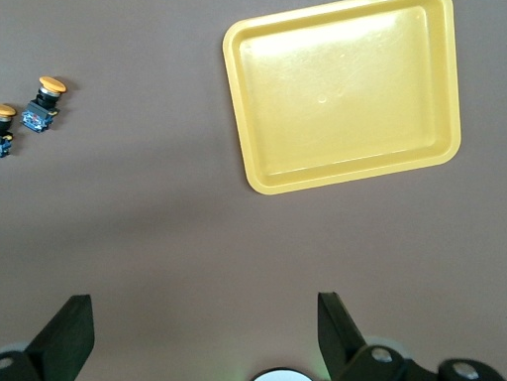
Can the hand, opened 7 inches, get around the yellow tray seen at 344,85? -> nope
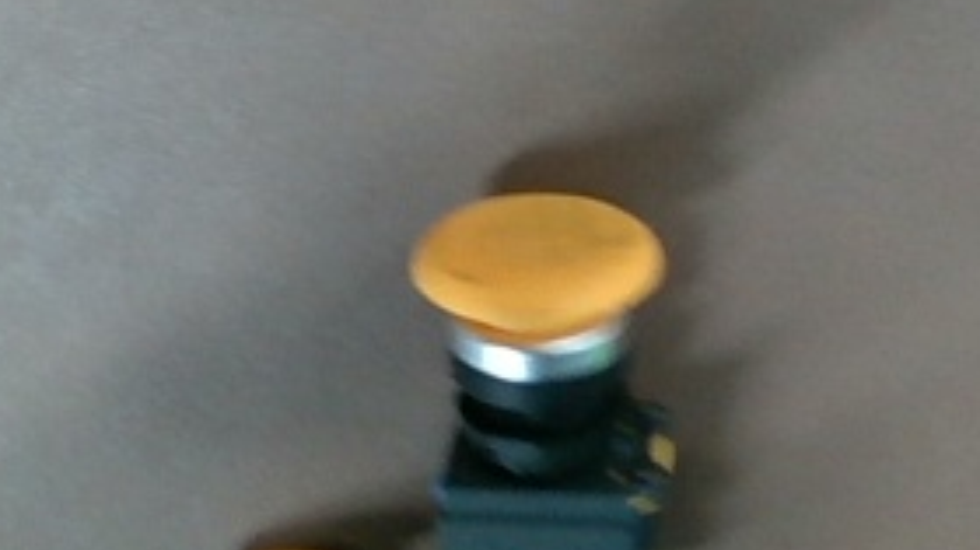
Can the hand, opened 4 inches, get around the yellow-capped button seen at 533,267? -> yep
